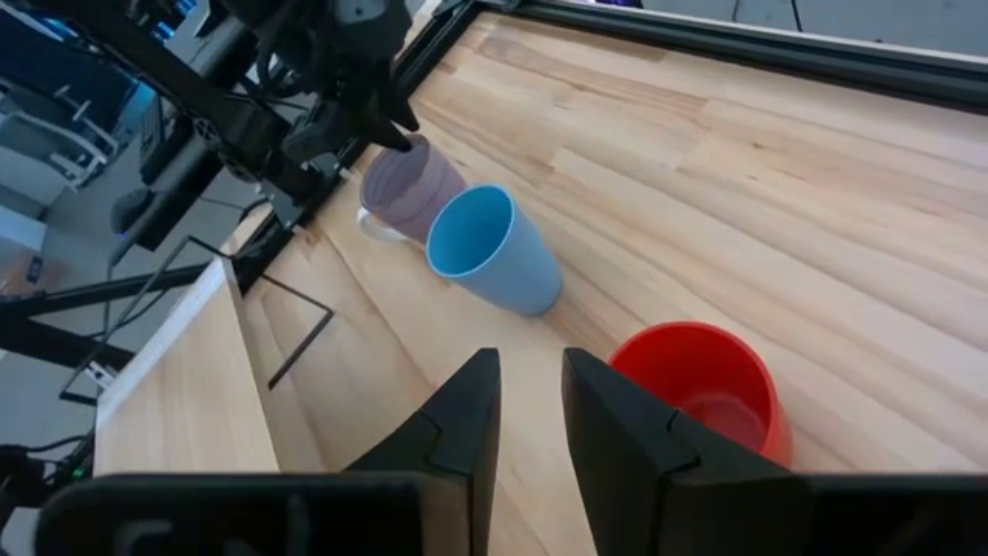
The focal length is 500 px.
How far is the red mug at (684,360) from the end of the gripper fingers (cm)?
20.4 cm
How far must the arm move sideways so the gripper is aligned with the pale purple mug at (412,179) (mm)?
left 79 mm
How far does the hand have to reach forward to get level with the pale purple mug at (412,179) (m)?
0.350 m
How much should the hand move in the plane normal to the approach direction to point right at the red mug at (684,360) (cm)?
right 10.0 cm; down 8.7 cm
